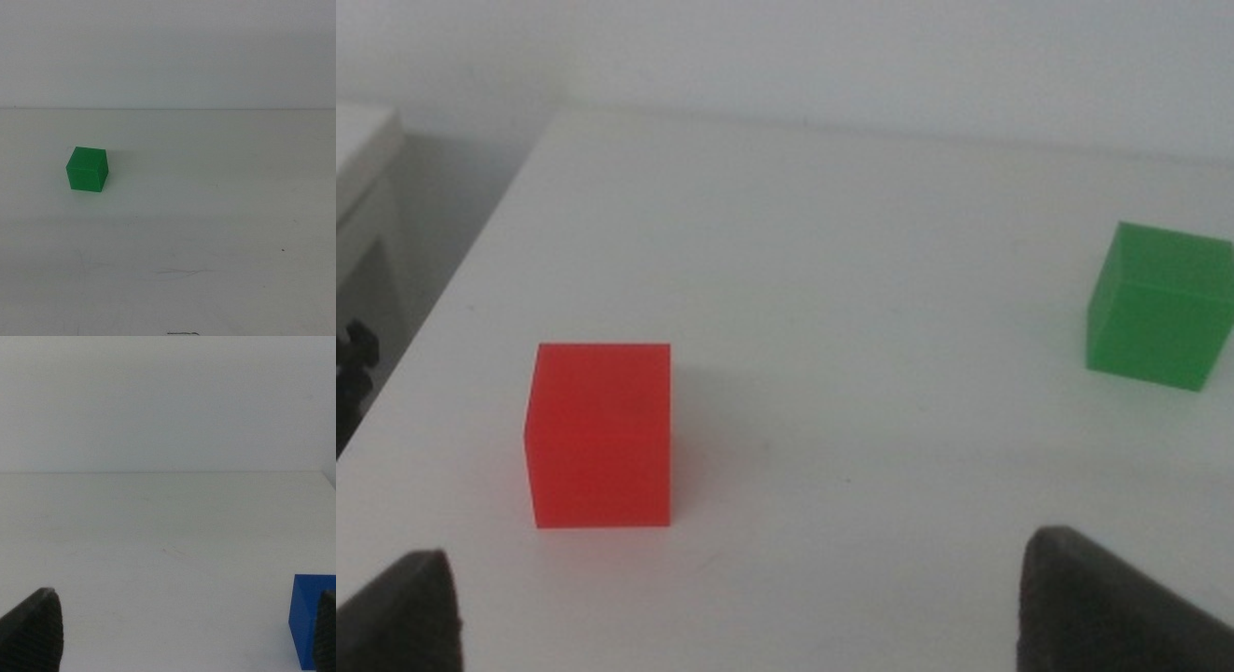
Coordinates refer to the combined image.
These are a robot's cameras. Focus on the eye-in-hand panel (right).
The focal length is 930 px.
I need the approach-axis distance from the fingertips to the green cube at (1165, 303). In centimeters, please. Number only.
28.4
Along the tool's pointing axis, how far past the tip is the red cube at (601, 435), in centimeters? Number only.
18.8
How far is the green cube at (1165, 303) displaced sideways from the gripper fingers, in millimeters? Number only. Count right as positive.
188
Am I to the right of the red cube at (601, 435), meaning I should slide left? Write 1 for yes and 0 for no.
1
